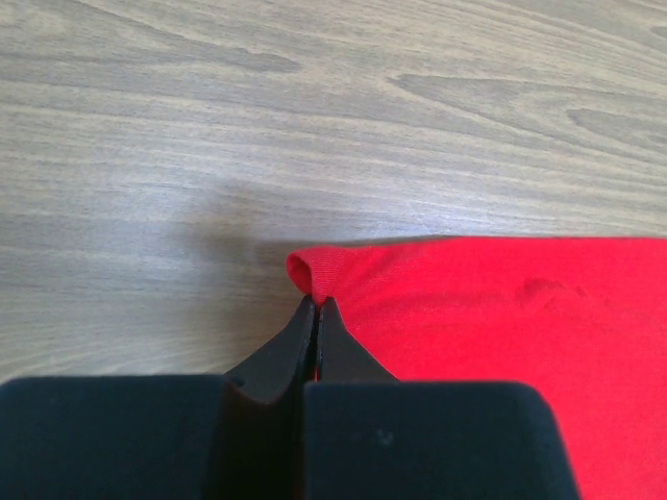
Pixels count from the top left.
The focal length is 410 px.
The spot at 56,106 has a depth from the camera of 18.3 centimetres.
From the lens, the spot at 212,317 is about 20.4 centimetres away.
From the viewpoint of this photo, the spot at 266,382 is 7.5 centimetres away.
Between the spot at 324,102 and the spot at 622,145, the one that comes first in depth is the spot at 324,102.
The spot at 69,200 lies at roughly 18.5 centimetres from the camera.
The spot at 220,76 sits 20.1 centimetres from the camera.
